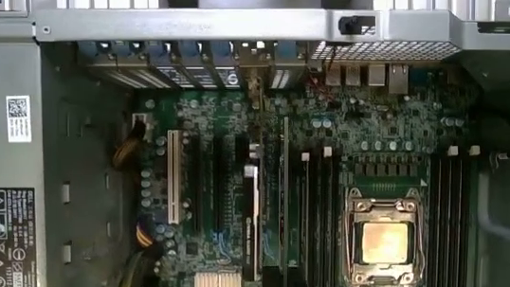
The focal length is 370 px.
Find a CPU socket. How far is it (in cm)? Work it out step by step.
Position in the image: (384, 227)
Edge pixels: (383, 199), (385, 285)
Span in the image = √((385 - 383)² + (285 - 199)²) = 86 px
True span ≈ 8.2 cm
Depth = focal length × true span / span in the image = 370 × 8.2 / 86 = 35.3 cm
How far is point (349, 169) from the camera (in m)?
0.353
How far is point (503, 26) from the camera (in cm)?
21.6
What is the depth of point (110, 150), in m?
0.302
